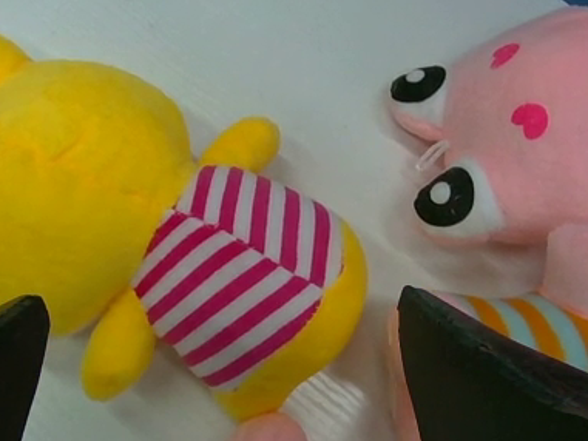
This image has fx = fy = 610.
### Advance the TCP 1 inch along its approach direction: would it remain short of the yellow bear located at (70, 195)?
yes

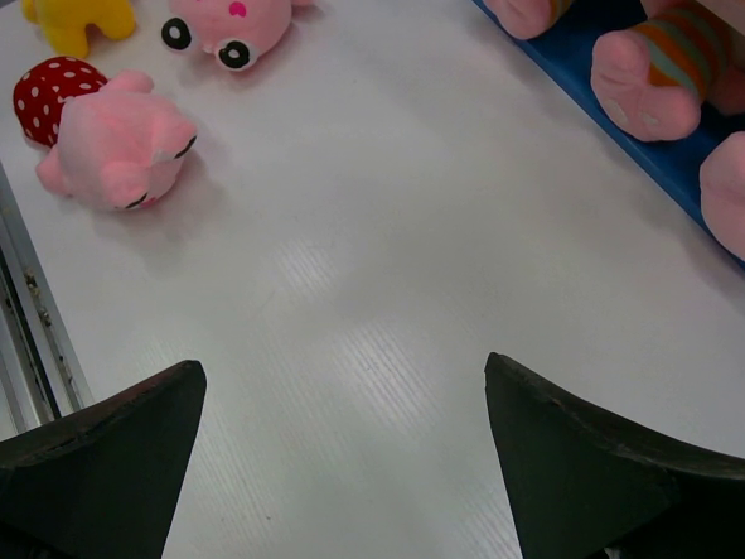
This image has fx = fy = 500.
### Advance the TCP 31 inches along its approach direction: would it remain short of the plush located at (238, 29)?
no

